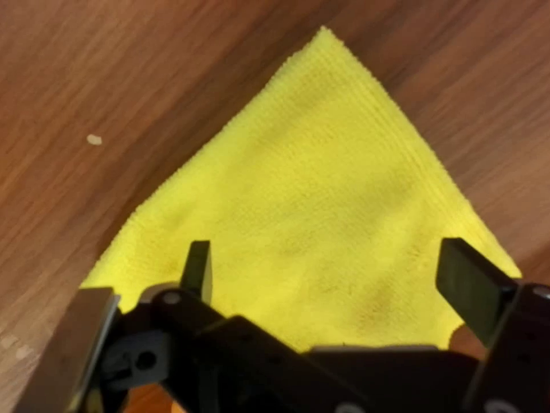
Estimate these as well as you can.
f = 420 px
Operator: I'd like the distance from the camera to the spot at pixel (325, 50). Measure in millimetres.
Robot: 151
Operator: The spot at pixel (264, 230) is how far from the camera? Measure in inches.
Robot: 7.1
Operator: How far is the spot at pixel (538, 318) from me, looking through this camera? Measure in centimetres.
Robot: 10.4
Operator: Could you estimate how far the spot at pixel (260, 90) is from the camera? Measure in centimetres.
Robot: 15.9
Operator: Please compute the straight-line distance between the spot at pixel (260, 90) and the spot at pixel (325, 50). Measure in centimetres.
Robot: 2.7
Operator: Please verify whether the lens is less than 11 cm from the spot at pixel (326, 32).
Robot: No.
